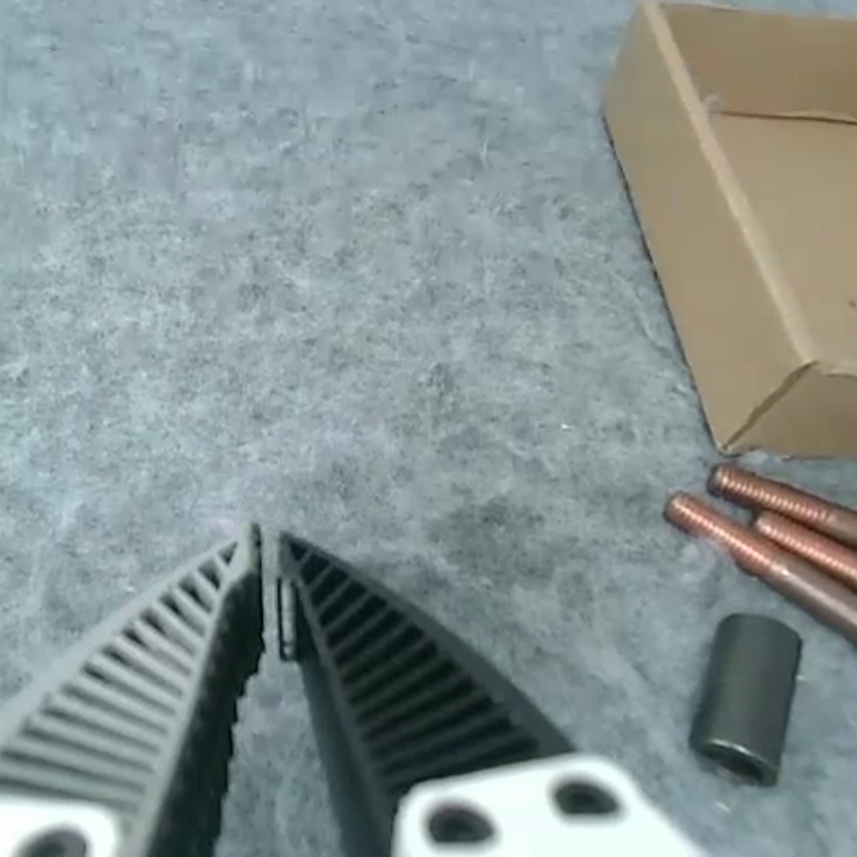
How much does the lone sleeve near (745, 694) measure along its longest side?
A: 1.3 inches
B: 4.9 inches
C: 9.5 inches
D: 2.5 inches
A: 1.3 inches
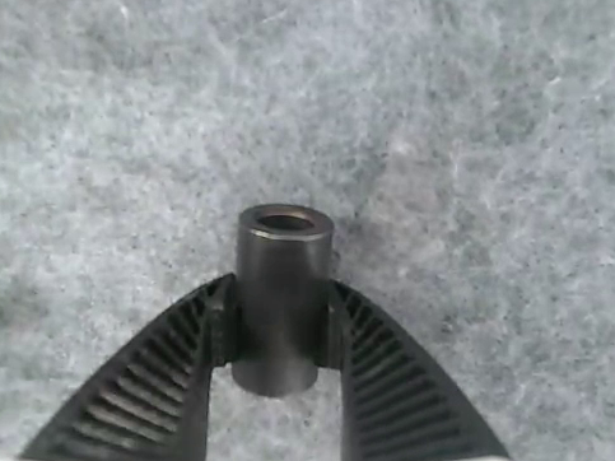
How much does the short black cylindrical sleeve near (285, 266) measure along its longest side?
A: 4.4 inches
B: 1.5 inches
C: 2.6 inches
B: 1.5 inches
